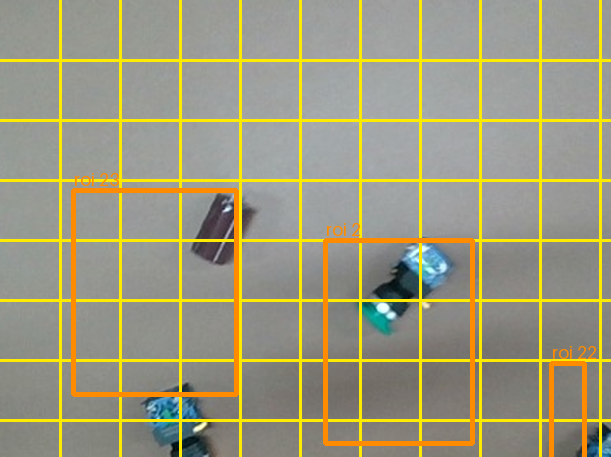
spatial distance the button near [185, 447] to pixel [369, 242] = 22.3cm
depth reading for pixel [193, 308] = 54.9cm
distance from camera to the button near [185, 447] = 52.9cm
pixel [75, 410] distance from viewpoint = 56.5cm
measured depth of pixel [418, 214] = 52.5cm
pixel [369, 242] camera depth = 53.0cm
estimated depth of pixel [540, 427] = 52.3cm
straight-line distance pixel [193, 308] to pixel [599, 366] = 33.9cm
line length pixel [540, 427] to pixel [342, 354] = 17.7cm
